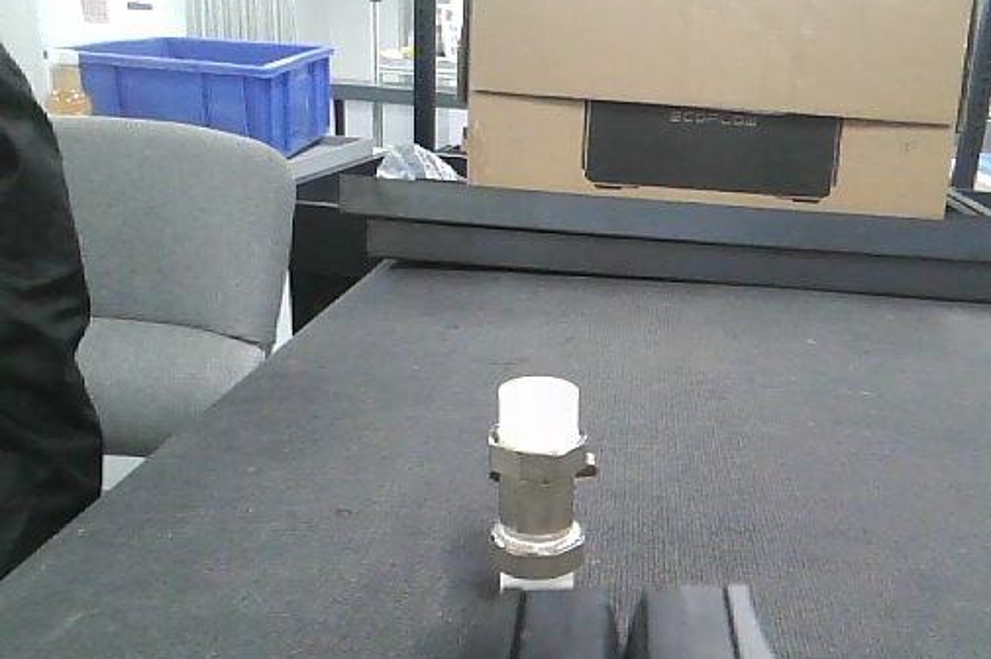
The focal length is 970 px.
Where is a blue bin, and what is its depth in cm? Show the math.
Pixel: (197, 85)
Edges: (83, 90), (330, 101)
Apparent size = √((330 - 83)² + (101 - 90)²) = 247 px
True size ≈ 40.0 cm
Distance = focal length · true size / apparent size = 970 · 40.0 / 247 = 157.1 cm
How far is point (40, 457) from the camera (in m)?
0.65
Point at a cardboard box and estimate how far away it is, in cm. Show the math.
Pixel: (715, 65)
Edges: (467, 66), (961, 99)
Apparent size = √((961 - 467)² + (99 - 66)²) = 495 px
True size ≈ 46.5 cm
Distance = focal length · true size / apparent size = 970 · 46.5 / 495 = 91.1 cm
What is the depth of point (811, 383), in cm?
69.0
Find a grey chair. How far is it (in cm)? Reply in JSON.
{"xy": [169, 240], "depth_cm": 110.5}
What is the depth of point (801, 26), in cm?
88.8
